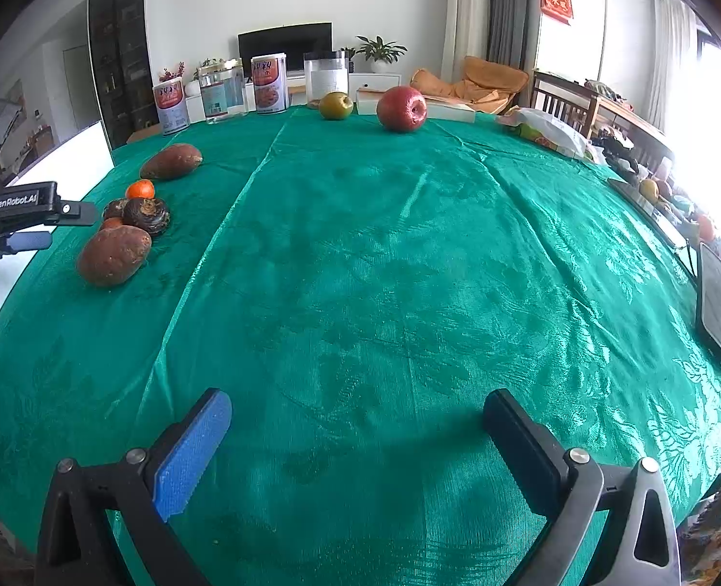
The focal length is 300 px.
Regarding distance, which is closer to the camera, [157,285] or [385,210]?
[157,285]

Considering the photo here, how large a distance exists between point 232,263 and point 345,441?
0.123 meters

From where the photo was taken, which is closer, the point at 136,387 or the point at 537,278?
the point at 136,387

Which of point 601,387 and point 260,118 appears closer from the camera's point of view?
point 601,387

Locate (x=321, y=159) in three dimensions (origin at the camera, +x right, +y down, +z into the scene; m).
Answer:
(-0.039, -0.136, 0.280)

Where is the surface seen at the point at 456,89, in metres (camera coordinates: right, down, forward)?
(0.711, -1.520, 1.751)

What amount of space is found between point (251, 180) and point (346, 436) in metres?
0.235

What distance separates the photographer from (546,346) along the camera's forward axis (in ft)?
0.421

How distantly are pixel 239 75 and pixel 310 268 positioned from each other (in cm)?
51.9

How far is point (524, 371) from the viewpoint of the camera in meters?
0.120

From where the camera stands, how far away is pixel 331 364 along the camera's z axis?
12.3 cm

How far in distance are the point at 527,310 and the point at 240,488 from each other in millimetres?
160

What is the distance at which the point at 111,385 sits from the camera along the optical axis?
0.349 feet

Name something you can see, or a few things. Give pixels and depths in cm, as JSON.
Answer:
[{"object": "red apple", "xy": [402, 108], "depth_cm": 31.8}, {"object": "green-yellow pear", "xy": [336, 106], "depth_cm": 38.2}]

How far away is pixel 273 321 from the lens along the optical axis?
0.454 ft

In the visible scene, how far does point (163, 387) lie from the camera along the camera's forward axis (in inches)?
4.33

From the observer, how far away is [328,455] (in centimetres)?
9.6

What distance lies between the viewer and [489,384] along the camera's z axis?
116 millimetres
